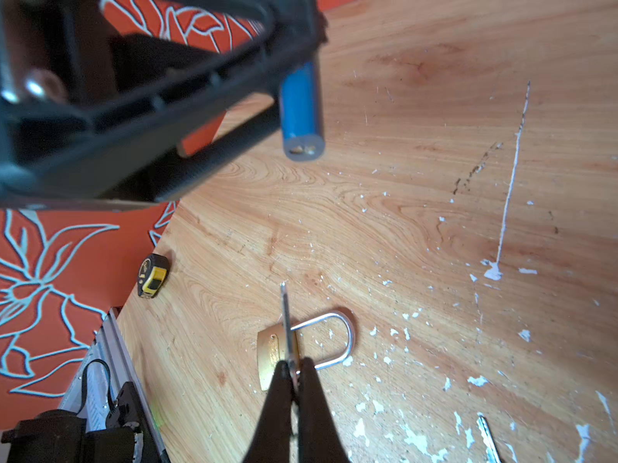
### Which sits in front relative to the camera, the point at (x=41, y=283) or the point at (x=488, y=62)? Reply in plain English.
Of the point at (x=41, y=283) and the point at (x=488, y=62), the one in front from the camera's view is the point at (x=488, y=62).

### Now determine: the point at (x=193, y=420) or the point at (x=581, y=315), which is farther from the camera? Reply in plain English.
Between the point at (x=193, y=420) and the point at (x=581, y=315), the more distant from the lens is the point at (x=193, y=420).

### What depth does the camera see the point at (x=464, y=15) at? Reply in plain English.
The distance between the lens and the point at (x=464, y=15) is 31.4 centimetres.

